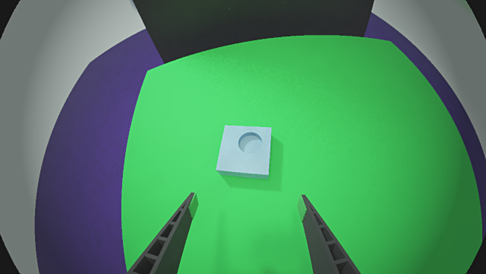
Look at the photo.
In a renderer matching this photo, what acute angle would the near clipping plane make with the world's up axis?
Roughly 61 deg
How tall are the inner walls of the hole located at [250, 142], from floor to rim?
Roughly 0.011 meters
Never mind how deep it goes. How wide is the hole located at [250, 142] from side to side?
Roughly 0.035 meters
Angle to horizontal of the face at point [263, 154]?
Roughly 0 deg
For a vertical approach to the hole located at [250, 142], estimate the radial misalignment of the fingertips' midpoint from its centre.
Roughly 0.091 meters
